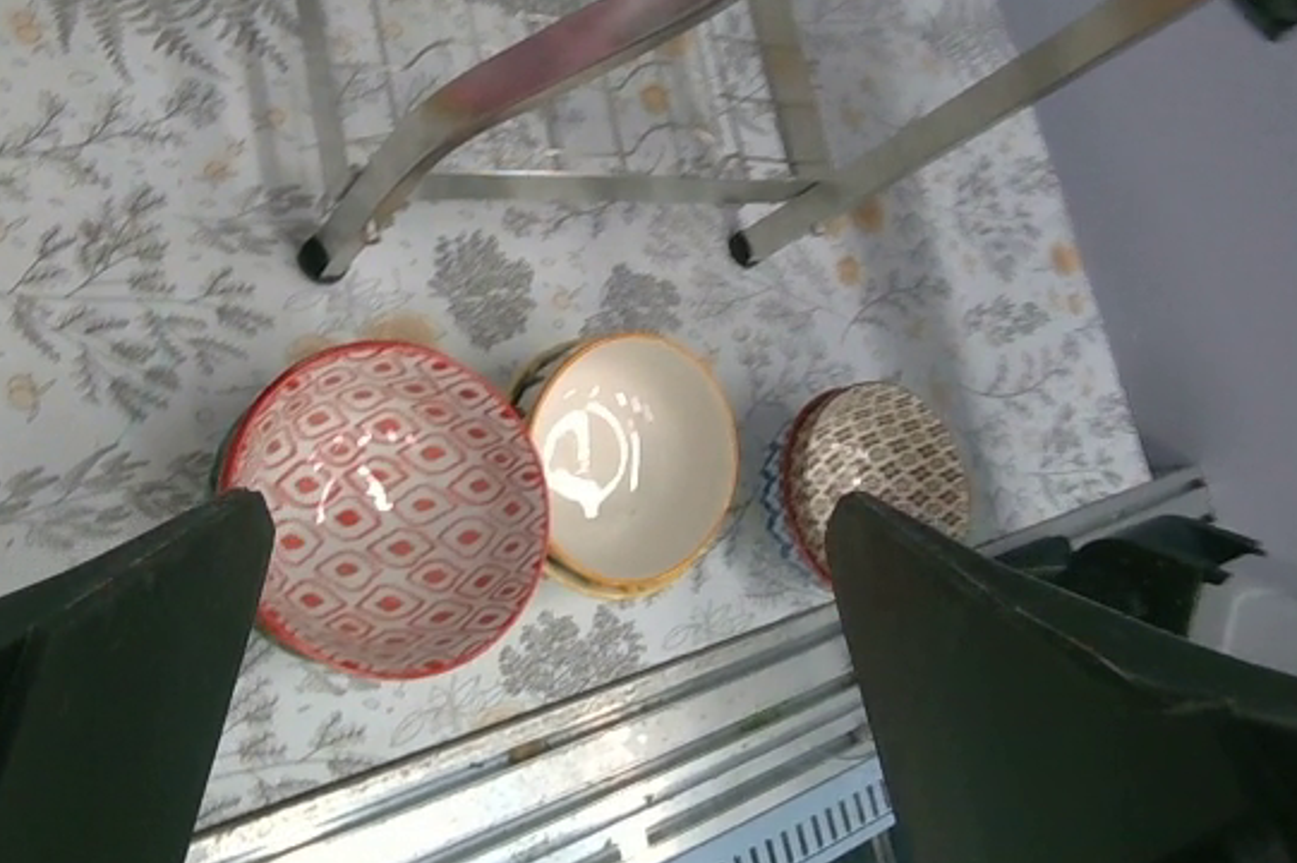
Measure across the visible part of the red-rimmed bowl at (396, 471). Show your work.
Real size ~ 11.8 cm
Edges: (340, 348), (439, 672)
Size in the image = sqrt((439 - 340)**2 + (672 - 348)**2) = 339 px
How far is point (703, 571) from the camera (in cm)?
51.0
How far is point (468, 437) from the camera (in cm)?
36.9
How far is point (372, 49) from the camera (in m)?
0.481
